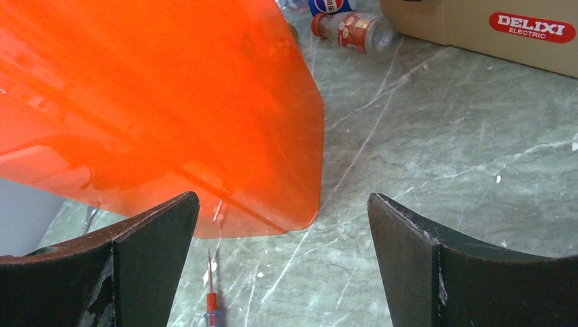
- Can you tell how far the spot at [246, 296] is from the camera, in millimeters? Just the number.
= 367
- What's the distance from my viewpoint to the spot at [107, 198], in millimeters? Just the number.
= 286
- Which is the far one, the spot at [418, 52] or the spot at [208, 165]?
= spot at [418, 52]
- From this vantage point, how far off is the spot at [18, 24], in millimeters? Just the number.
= 127
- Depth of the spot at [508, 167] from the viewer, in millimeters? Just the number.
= 304
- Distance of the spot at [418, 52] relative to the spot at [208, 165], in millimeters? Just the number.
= 357
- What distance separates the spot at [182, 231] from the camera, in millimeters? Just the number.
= 130
